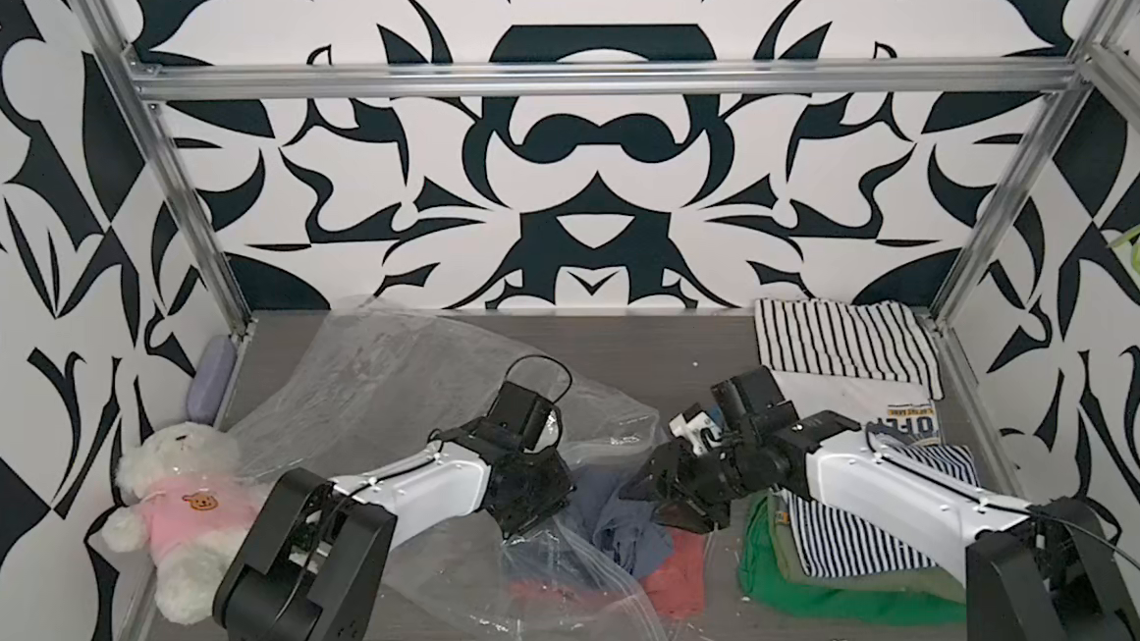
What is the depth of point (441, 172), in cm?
107.5
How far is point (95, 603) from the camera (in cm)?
90.5
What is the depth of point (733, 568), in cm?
94.2
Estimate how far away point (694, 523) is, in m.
0.815
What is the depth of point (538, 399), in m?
0.803
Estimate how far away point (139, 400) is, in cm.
99.8
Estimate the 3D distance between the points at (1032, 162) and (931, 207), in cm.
14.1
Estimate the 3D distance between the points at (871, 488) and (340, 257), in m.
0.881
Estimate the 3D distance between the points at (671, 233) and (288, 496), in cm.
79.2
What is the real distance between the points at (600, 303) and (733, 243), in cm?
23.6
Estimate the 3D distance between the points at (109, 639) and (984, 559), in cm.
97.4
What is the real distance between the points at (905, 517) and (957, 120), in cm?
69.3
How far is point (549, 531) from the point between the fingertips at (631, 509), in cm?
10.5
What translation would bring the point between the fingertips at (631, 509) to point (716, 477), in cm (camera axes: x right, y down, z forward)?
8.0, -4.9, -9.3
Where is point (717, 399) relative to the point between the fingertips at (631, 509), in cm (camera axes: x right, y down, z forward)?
8.0, -13.1, -9.4
